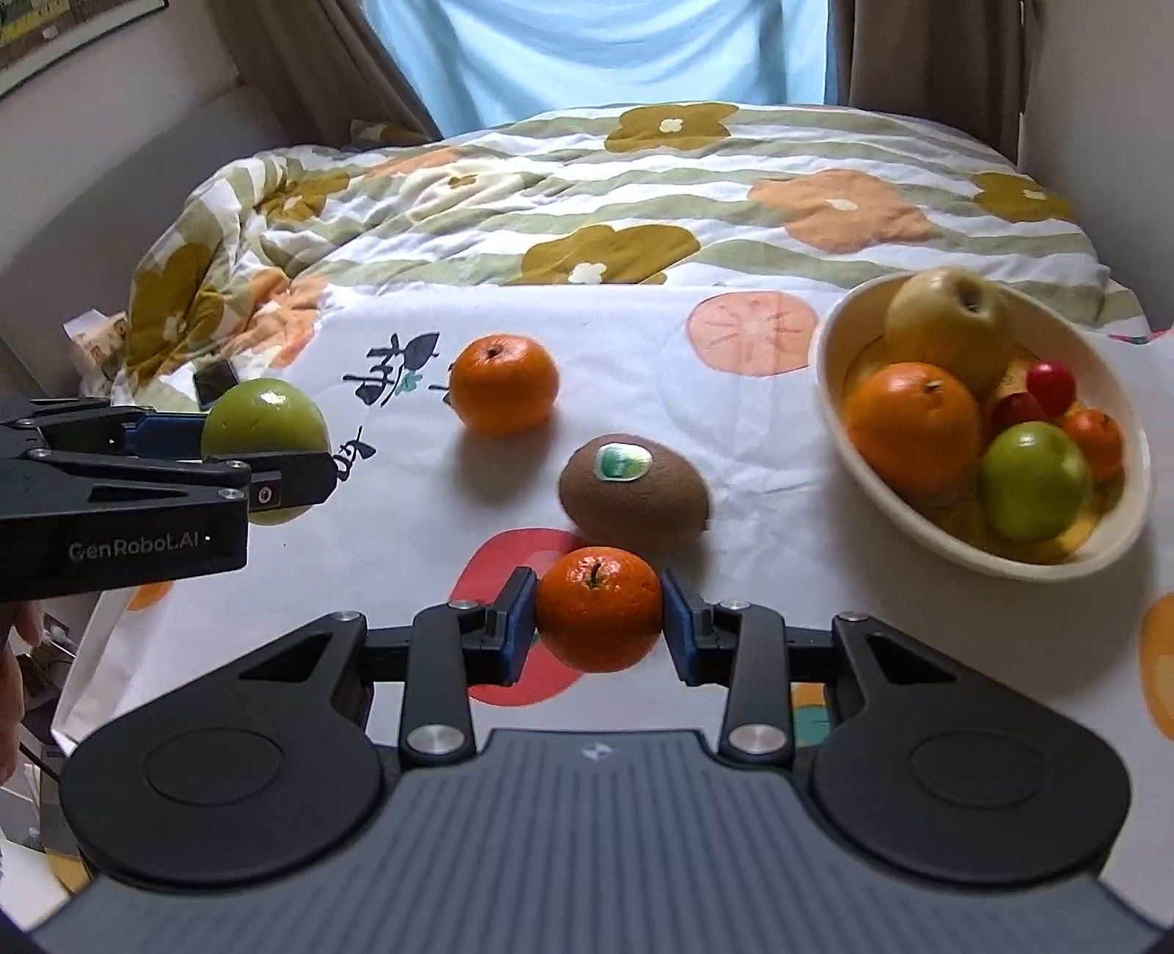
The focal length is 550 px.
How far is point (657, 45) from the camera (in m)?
1.18
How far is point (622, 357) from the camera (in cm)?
31.3
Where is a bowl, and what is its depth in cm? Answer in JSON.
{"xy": [853, 326], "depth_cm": 26.3}
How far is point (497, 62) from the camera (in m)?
1.27
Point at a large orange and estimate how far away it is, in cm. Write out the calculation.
Location: (503, 382)
Opposite edges: (450, 385), (558, 385)
Apparent span = 558 - 450 = 108 px
Actual span ~ 5.5 cm
Distance = focal length * actual span / apparent span = 550 * 5.5 / 108 = 28.0 cm
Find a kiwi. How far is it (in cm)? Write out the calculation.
Location: (633, 494)
Opposite edges: (560, 476), (710, 508)
Apparent span = sqrt((710 - 560)**2 + (508 - 476)**2) = 153 px
Actual span ~ 6.3 cm
Distance = focal length * actual span / apparent span = 550 * 6.3 / 153 = 22.6 cm
